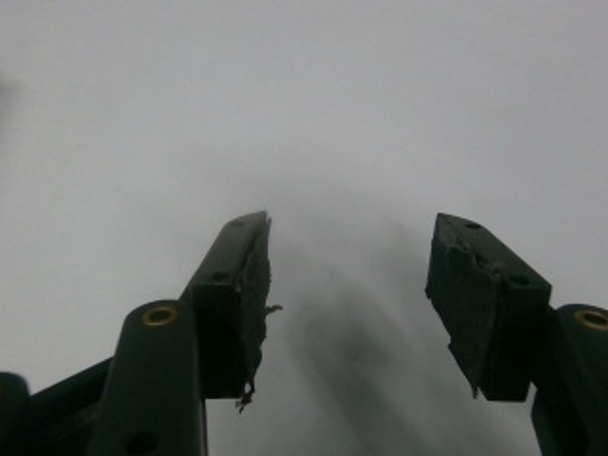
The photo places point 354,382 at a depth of 114 millimeters.
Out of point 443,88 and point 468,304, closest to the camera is point 468,304.
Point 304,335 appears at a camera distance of 121 millimeters.
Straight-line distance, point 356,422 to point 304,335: 27 millimeters.
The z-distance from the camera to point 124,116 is 167 millimeters.
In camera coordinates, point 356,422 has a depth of 109 millimeters.
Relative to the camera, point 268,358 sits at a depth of 118 millimeters.
